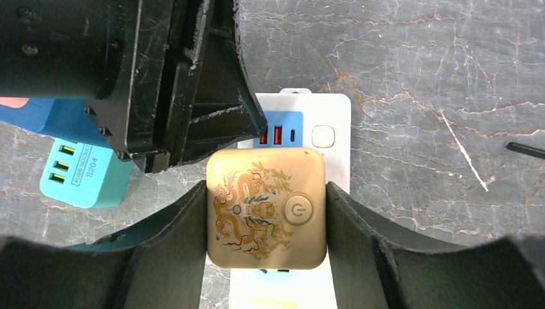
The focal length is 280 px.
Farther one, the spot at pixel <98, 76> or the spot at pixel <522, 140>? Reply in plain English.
Given the spot at pixel <98, 76> and the spot at pixel <522, 140>, the farther one from the lens is the spot at pixel <522, 140>.
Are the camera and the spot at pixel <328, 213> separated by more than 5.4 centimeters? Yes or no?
Yes
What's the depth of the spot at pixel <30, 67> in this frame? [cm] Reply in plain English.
From the viewpoint of this photo, the spot at pixel <30, 67> is 8.0 centimeters away.
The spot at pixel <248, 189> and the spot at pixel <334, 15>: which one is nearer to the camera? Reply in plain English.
Between the spot at pixel <248, 189> and the spot at pixel <334, 15>, the one more in the foreground is the spot at pixel <248, 189>.
